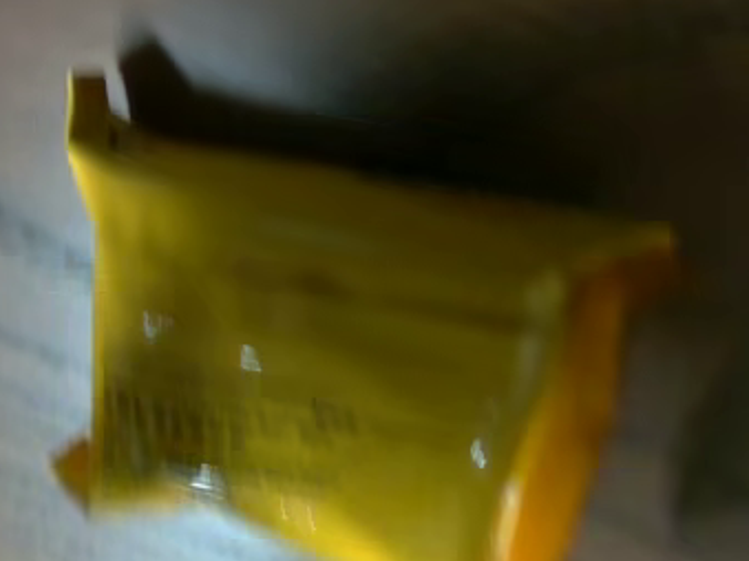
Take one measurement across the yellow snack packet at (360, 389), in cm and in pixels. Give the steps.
True size ≈ 6.4 cm
Edges: (95, 320), (597, 452)
Size in pixels = sqrt((597 - 95)^2 + (452 - 320)^2) = 519 px
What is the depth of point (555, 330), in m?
0.073
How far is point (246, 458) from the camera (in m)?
0.084
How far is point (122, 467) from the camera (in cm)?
9.0
